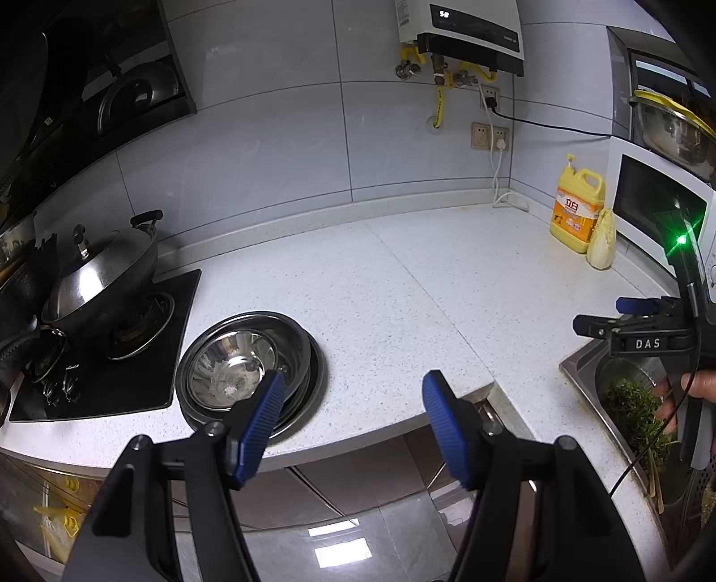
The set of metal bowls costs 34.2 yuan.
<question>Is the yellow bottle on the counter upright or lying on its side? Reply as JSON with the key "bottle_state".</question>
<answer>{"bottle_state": "upright"}</answer>
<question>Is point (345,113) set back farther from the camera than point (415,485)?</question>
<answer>no</answer>
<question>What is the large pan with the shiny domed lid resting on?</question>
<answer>The black stove</answer>
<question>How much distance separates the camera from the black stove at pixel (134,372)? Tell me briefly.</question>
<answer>It's roughly 349 millimeters from the lens.</answer>
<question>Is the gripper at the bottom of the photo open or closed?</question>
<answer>Open</answer>
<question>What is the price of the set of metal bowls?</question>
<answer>34.2 yuan</answer>
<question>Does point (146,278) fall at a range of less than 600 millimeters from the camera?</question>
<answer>yes</answer>
